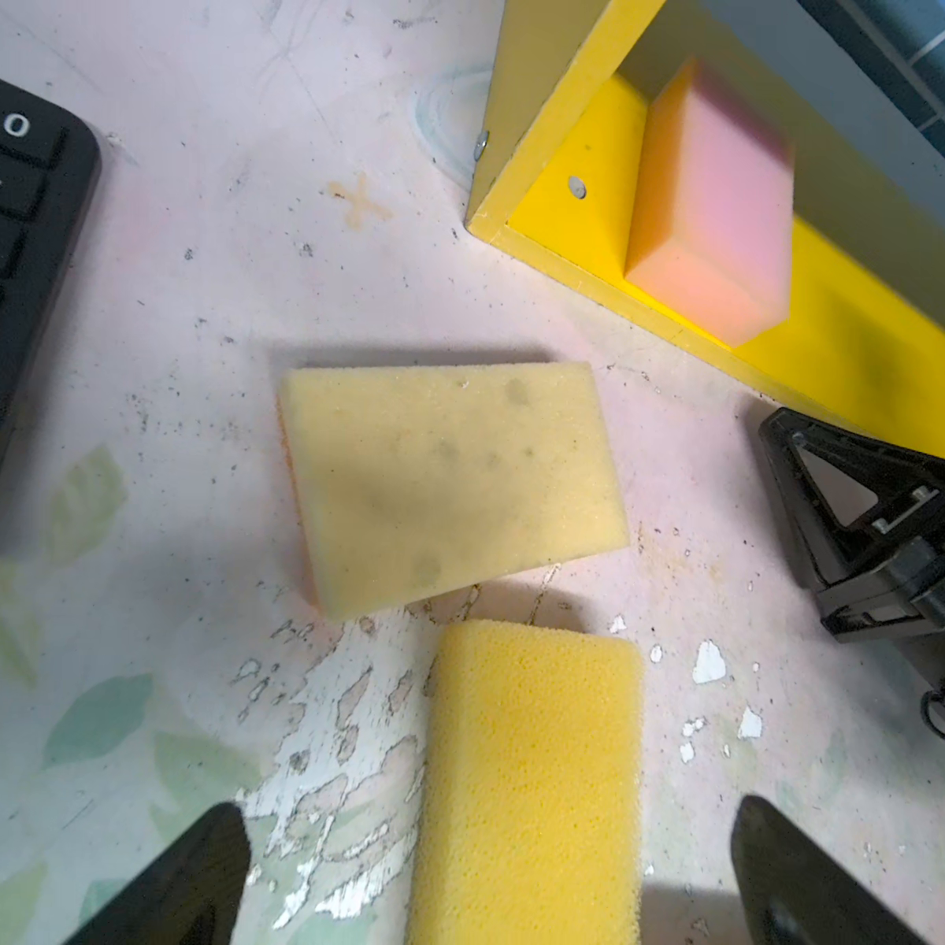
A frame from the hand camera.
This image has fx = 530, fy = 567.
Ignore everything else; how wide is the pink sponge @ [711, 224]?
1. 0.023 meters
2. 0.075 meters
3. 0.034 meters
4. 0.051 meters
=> 2
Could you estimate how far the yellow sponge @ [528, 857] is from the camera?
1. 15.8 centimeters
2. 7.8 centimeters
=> 1
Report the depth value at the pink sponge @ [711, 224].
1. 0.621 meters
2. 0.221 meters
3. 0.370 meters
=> 2
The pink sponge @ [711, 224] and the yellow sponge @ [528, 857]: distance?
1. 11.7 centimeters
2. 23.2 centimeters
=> 2
